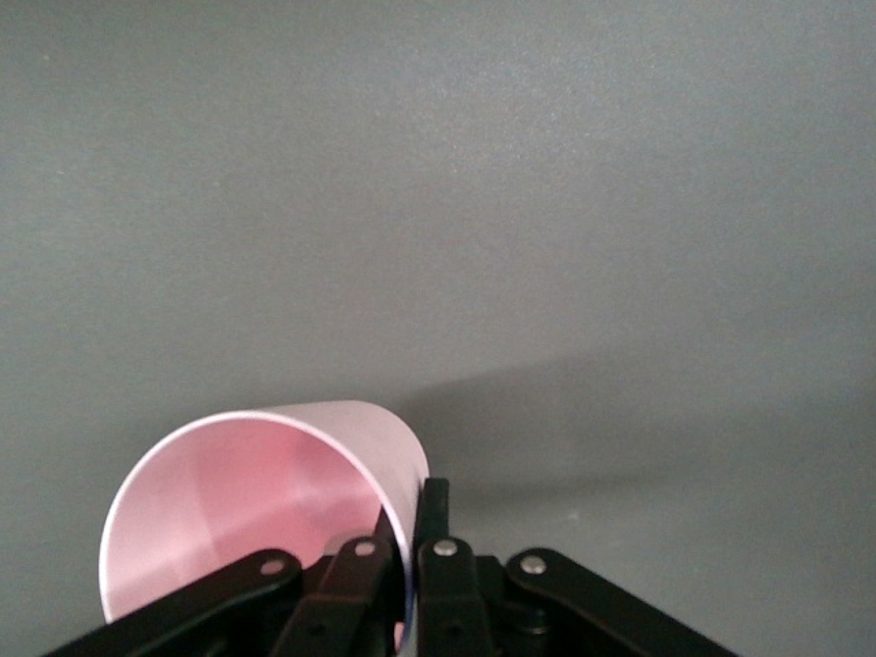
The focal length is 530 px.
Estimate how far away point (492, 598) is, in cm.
10.9
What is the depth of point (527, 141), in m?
0.228
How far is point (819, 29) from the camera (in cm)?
22.4
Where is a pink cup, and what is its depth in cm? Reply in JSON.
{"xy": [296, 479], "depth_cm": 20.4}
